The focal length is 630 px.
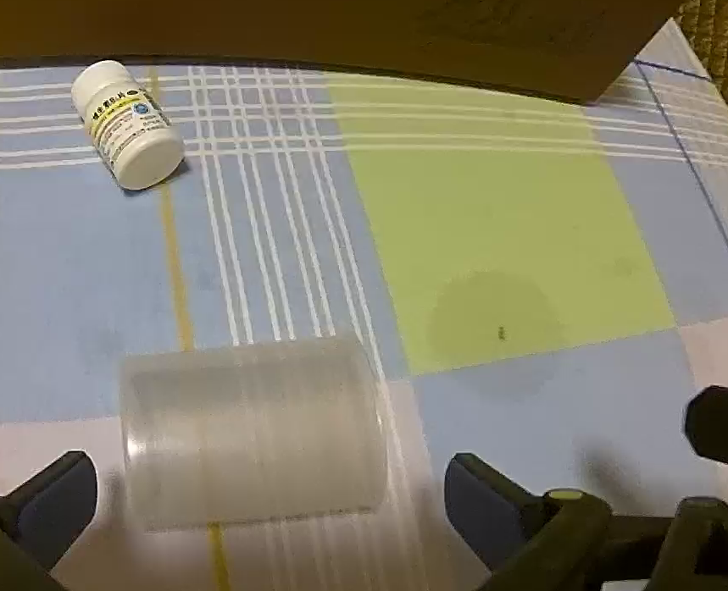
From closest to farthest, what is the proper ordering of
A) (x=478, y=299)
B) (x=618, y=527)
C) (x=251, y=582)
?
(x=618, y=527) → (x=251, y=582) → (x=478, y=299)

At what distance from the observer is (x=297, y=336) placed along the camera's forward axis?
0.219m

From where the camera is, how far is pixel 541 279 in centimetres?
26.5

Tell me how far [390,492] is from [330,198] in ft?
0.377

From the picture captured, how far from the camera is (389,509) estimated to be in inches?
7.99

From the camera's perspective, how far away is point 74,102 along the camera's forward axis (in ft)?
0.753

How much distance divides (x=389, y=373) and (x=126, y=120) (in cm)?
12.9

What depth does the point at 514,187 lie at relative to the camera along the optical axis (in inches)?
11.16

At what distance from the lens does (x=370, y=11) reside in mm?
245

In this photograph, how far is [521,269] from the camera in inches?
10.40

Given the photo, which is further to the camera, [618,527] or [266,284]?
[266,284]

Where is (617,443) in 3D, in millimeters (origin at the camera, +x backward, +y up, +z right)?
(-244, -60, 107)

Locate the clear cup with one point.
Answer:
(251, 436)

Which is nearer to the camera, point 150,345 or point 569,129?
point 150,345

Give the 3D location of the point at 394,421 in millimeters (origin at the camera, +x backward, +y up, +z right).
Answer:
(-217, -43, 11)

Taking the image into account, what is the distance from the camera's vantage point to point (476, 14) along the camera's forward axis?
10.04 inches

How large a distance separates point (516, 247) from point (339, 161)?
8.4cm

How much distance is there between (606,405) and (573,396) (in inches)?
0.70
